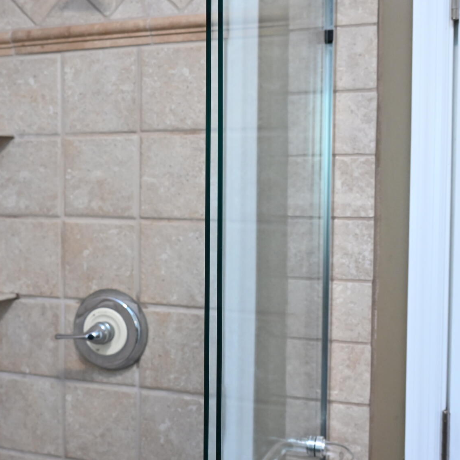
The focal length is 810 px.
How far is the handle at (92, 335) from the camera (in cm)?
148.8
